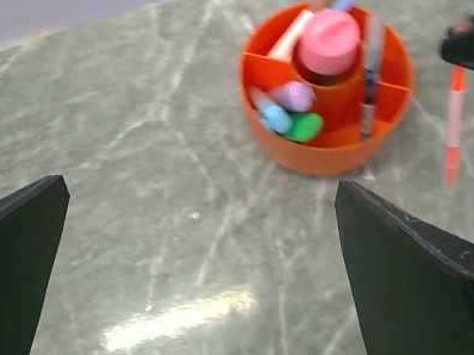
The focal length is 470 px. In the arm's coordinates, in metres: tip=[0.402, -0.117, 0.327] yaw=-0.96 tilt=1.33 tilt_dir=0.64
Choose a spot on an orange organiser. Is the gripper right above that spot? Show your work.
Orange organiser: pixel (336, 149)
Going straight down, the gripper lands at: (247, 299)
Error right in the picture ≈ 0.077 m
Error up in the picture ≈ 0.105 m
Picture right, in the arm's axes = (cos(yaw), sin(yaw)) = (cos(-0.96), sin(-0.96)) = (0.574, -0.819)
Picture up, in the arm's axes = (-sin(yaw), cos(yaw)) = (0.819, 0.574)
Move = error right × picture right + error up × picture up = 0.077 × (0.574, -0.819) + 0.105 × (0.819, 0.574) = (0.130, -0.003) m
Target = tip + move = (0.402, -0.117) + (0.130, -0.003) = (0.532, -0.120) m
Distance to move = √(0.130² + (-0.003)²) = 0.130 m
Lined up (within 0.02 m)? 0.130 ≥ 0.02, so no
